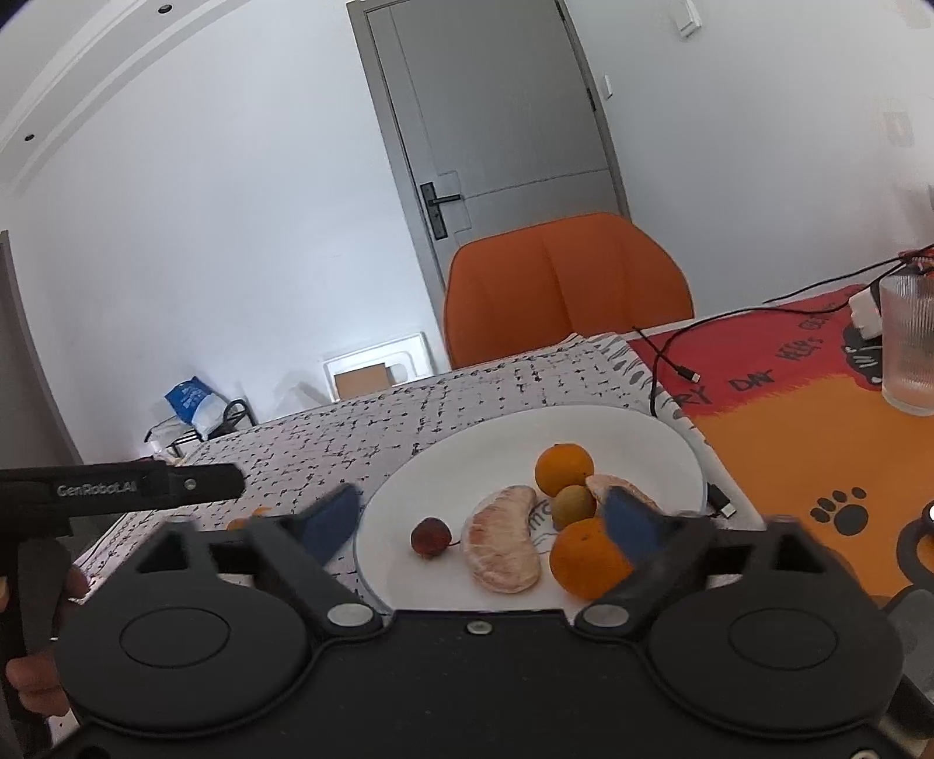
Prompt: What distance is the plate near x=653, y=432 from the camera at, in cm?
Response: approximately 26.3 cm

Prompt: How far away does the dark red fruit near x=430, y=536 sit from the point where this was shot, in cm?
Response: approximately 24.9 cm

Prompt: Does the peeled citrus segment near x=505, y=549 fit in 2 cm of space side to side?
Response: nope

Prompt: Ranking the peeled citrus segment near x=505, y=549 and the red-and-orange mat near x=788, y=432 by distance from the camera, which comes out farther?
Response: the red-and-orange mat

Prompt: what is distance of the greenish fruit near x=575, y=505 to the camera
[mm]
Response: approximately 239 mm

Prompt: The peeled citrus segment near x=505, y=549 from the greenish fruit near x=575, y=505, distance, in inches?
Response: approximately 1.9 in

